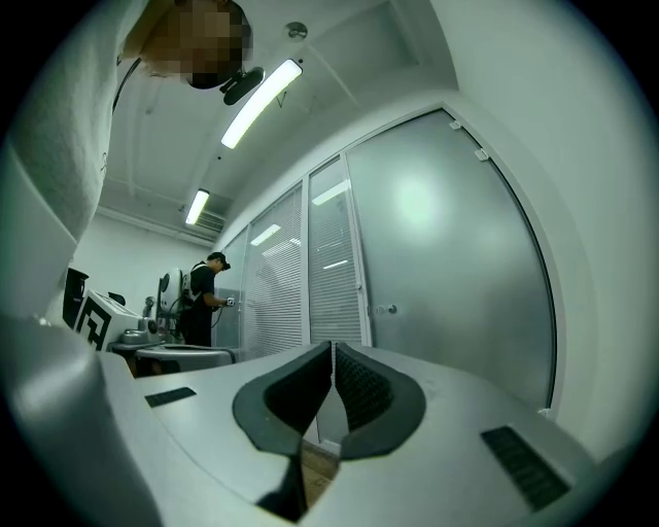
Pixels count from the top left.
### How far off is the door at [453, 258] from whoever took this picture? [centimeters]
58.7 cm

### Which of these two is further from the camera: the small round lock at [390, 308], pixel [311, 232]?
Pixel [311, 232]

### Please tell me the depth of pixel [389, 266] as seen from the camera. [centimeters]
76.9 cm

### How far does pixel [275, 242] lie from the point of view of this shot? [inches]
60.8 in

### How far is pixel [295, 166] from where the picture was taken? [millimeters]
1698 mm

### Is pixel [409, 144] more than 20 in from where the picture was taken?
Yes

